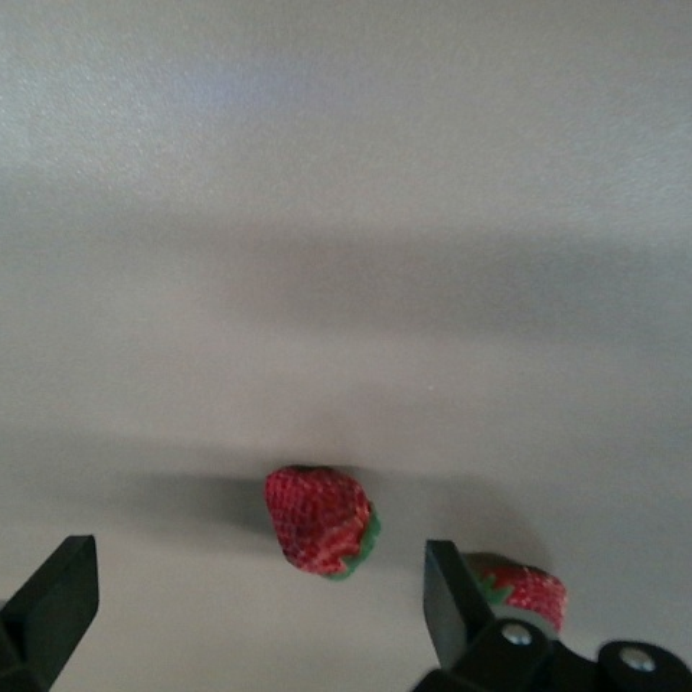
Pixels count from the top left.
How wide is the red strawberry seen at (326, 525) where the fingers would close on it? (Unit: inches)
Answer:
The estimated width of the red strawberry seen at (326, 525) is 1.2 inches.
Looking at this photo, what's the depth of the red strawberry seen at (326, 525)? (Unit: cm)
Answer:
The range from the camera to the red strawberry seen at (326, 525) is 16.5 centimetres.
